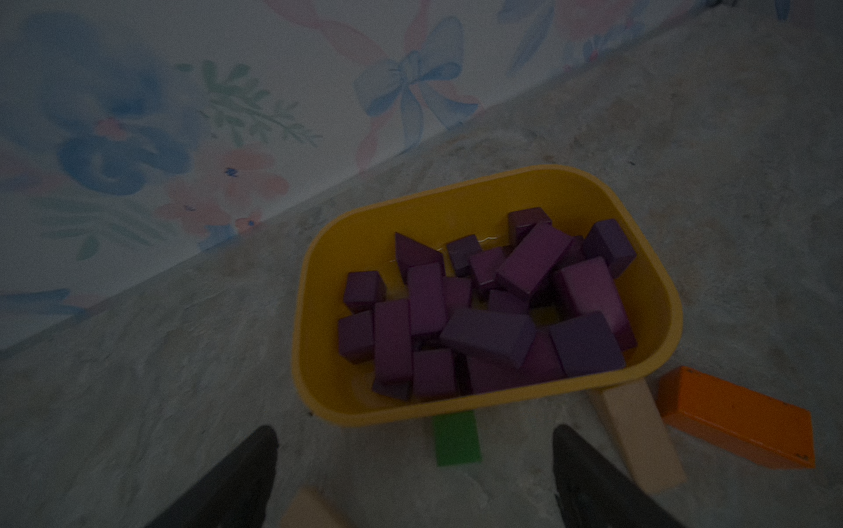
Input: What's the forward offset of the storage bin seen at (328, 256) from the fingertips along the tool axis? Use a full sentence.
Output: Depth-wise, along the approach, the storage bin seen at (328, 256) lies in front of the fingers by 6.8in.
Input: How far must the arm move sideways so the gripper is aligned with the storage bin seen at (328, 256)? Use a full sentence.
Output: The sideways correction needed to align the end effector with the storage bin seen at (328, 256) is 3.0in left.
